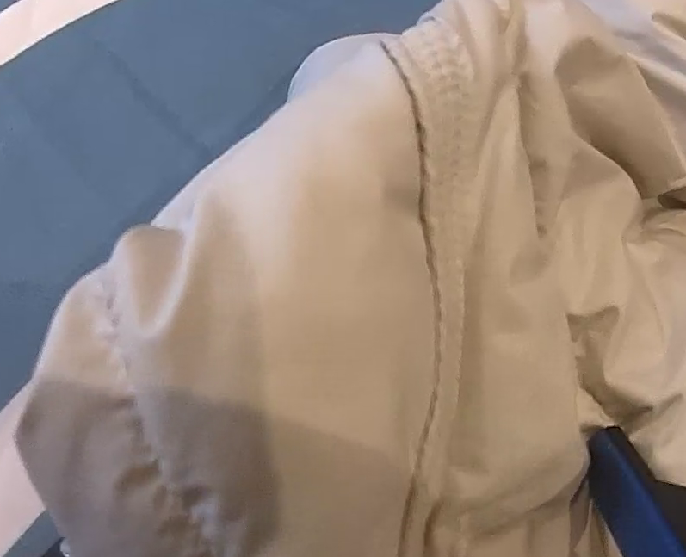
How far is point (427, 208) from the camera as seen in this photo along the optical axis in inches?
3.29

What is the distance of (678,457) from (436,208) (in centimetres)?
7.8

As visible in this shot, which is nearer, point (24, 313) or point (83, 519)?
point (83, 519)

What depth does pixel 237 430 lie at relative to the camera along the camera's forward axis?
0.065 m

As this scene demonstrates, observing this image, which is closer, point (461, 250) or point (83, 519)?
point (83, 519)

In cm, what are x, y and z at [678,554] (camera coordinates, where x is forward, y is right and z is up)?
(6.3, 5.2, -4.4)

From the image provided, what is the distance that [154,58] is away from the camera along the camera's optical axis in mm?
152

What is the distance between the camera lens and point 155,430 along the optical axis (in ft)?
0.208

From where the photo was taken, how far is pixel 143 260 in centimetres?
7.0

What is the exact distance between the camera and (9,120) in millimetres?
129

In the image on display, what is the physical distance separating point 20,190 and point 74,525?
0.320ft

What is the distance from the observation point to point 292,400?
6.8 cm

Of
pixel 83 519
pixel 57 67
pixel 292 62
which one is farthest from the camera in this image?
pixel 292 62

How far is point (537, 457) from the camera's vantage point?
8.6 centimetres

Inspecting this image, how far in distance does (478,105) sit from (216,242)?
5.2 cm

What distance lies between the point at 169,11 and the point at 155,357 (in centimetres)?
14.5

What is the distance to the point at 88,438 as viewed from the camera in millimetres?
64

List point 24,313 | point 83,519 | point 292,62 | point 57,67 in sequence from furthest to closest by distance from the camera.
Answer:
point 292,62, point 57,67, point 24,313, point 83,519

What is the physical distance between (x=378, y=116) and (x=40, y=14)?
0.469 feet

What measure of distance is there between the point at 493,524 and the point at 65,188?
0.132m

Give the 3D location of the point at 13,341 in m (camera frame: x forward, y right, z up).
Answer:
(0.113, -0.083, -0.014)

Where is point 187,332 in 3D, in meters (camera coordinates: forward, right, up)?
(0.065, -0.020, -0.007)

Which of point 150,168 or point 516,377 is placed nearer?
point 516,377
